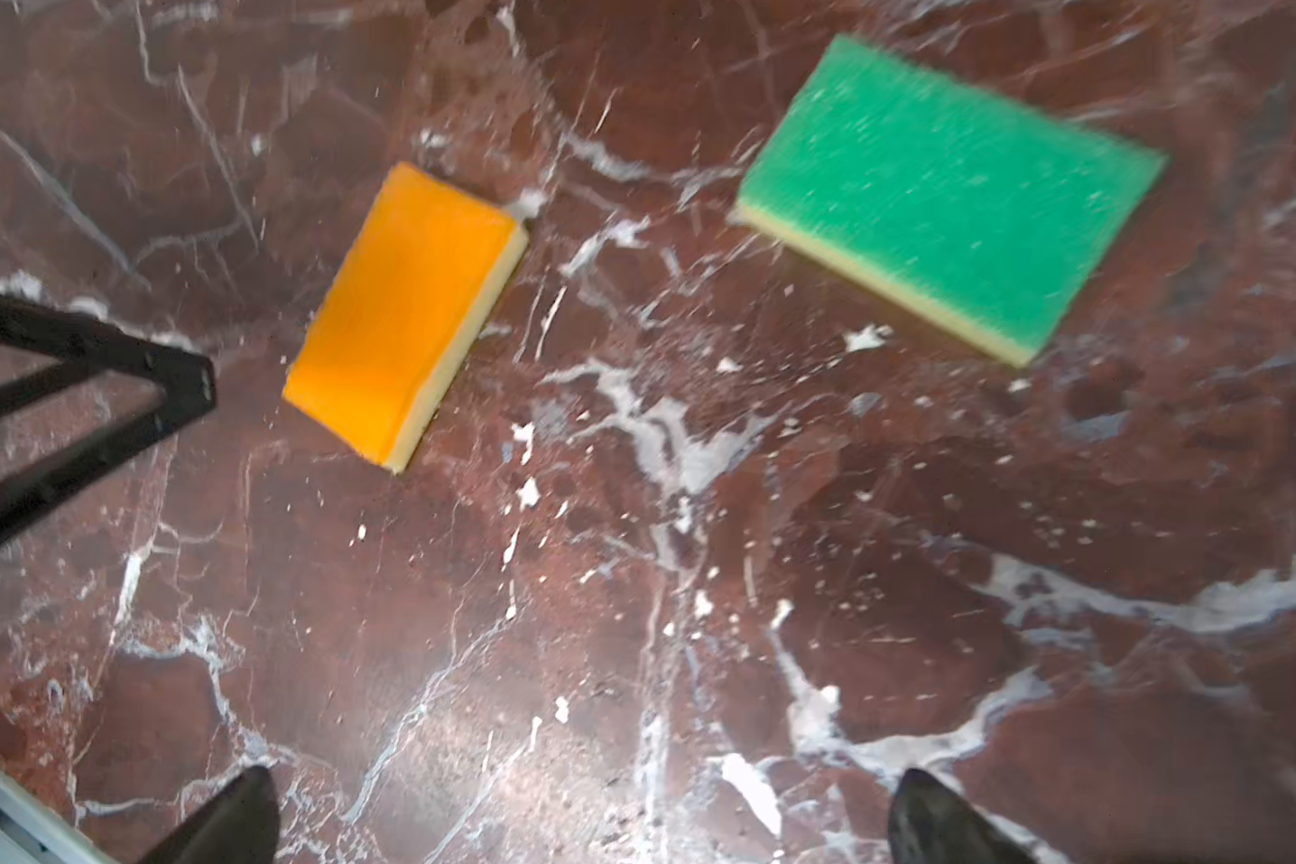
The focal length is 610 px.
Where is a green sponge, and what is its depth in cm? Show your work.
Position in the image: (956, 199)
Endpoints: (792, 102), (1096, 265)
Size in pixels = √((1096 − 792)² + (265 − 102)²) = 345 px
Physical size ≈ 11.3 cm
Depth = focal length × physical size / size in pixels = 610 × 11.3 / 345 = 20.0 cm
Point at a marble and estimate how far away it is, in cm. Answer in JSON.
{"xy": [745, 526], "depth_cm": 23.1}
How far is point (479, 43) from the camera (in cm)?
30.7
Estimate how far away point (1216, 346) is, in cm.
19.6
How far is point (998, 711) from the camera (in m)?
0.20
